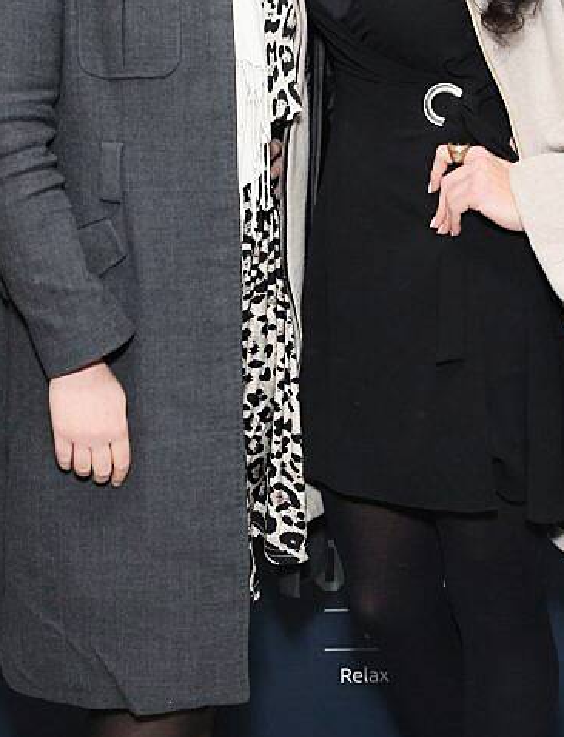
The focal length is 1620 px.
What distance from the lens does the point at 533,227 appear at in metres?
1.84

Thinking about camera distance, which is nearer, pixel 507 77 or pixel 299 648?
pixel 507 77

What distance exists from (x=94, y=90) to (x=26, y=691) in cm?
69

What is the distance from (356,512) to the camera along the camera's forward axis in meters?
2.01

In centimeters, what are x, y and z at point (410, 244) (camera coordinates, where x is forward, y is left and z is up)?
(188, -15, 14)

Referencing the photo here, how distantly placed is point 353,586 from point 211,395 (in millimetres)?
390

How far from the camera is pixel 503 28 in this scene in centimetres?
180

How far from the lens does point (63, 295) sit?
1697mm

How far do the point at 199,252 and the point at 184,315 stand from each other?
0.07 meters

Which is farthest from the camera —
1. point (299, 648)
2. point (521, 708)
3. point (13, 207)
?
point (299, 648)

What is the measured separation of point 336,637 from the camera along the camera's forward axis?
8.55 ft

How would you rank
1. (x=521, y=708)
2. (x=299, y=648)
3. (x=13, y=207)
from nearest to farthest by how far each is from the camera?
(x=13, y=207) → (x=521, y=708) → (x=299, y=648)

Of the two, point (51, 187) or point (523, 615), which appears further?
point (523, 615)

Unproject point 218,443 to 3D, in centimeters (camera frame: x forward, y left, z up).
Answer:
(181, 7, -8)

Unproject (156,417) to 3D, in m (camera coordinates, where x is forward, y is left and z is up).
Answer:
(1.79, 0.14, -0.05)

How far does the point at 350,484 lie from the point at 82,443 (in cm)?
38

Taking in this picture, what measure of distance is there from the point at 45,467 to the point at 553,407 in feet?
1.97

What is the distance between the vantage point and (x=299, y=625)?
2600mm

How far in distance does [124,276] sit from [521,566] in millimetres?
622

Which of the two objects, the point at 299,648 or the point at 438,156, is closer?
the point at 438,156

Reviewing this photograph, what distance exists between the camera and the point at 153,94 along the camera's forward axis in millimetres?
1731

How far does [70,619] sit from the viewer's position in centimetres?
182

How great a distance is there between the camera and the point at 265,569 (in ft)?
6.79
